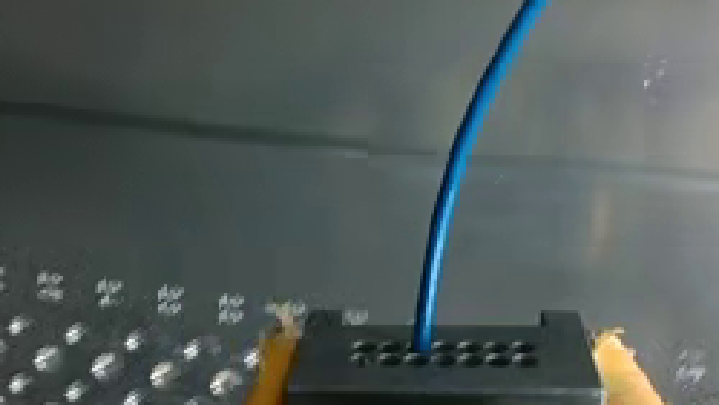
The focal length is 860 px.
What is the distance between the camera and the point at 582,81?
238mm

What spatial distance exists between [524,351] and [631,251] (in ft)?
0.450

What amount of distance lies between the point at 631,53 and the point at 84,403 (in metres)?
0.203

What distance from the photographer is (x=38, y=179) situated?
280 millimetres

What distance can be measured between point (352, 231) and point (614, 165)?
3.10 inches

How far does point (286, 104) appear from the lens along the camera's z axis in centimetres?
25.9

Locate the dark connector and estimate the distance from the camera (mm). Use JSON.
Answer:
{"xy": [444, 369], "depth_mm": 112}

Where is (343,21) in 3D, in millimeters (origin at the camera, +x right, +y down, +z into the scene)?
(-4, -52, 251)

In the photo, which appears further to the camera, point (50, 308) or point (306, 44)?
point (50, 308)

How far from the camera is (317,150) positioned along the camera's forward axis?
25.8cm

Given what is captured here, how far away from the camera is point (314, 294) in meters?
0.265

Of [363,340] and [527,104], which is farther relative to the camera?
[527,104]

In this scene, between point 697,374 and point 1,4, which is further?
point 1,4

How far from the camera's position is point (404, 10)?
24.7 centimetres

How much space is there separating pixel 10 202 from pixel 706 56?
0.214 meters

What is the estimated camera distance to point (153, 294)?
27.7 cm

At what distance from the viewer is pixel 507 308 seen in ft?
0.826

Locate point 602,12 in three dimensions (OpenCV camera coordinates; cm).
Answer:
(6.6, -5.2, 23.4)
